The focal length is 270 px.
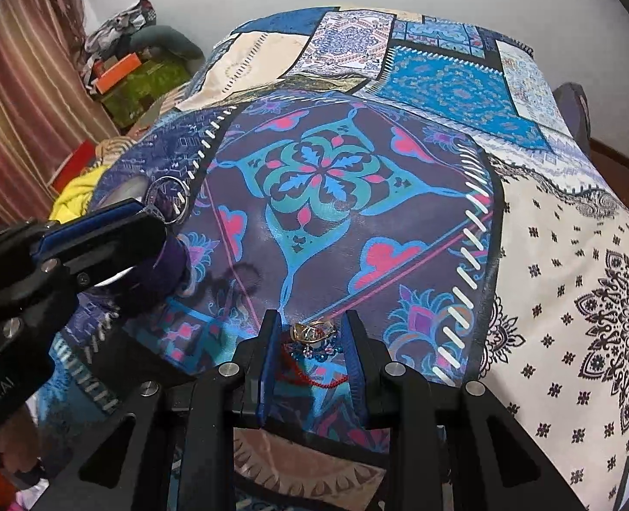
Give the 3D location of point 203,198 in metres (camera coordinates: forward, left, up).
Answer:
(0.178, 0.080, 0.041)

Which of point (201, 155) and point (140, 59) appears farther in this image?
point (140, 59)

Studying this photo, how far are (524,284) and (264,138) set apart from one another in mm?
187

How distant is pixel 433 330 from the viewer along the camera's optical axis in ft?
0.387

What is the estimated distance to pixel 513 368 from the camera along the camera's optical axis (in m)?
0.093

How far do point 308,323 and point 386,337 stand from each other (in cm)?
4.0

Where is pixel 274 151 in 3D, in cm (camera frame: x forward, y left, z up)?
(16.8, 2.7, 7.0)

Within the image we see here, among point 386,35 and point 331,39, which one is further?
point 331,39

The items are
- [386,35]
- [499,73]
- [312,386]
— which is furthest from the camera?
[386,35]

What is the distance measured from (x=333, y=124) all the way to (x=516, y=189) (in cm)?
13.1

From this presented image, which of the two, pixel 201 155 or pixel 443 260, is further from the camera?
pixel 201 155

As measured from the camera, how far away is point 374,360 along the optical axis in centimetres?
8.4

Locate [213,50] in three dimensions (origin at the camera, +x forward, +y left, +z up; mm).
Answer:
(463, 235, 487)

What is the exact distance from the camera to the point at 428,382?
0.070m

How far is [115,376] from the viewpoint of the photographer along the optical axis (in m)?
0.120

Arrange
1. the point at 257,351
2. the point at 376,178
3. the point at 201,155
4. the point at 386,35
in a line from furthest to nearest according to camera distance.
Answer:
the point at 386,35 > the point at 201,155 > the point at 376,178 > the point at 257,351

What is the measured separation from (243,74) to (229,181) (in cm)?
40.1

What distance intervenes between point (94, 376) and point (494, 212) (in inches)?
10.45

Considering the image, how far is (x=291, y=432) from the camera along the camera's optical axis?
10.4 cm

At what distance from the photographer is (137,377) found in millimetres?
121

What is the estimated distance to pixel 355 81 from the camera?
0.287 meters

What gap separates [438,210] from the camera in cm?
12.8

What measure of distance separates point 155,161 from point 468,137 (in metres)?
0.300
